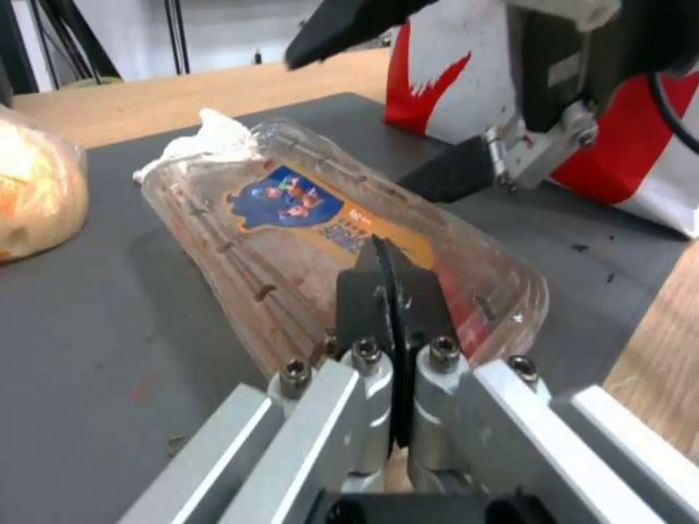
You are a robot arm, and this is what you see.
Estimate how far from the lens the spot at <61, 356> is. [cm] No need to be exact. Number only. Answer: 16
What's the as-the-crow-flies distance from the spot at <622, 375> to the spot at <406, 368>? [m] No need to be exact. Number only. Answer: 0.13
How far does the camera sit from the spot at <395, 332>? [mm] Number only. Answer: 110
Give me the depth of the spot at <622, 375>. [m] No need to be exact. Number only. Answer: 0.16
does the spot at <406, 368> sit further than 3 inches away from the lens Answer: Yes
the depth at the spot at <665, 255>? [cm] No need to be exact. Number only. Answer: 23
